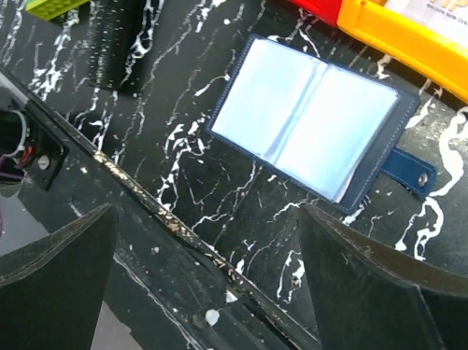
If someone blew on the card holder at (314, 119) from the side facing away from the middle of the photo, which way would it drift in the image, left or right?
left
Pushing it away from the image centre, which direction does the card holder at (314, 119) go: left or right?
right
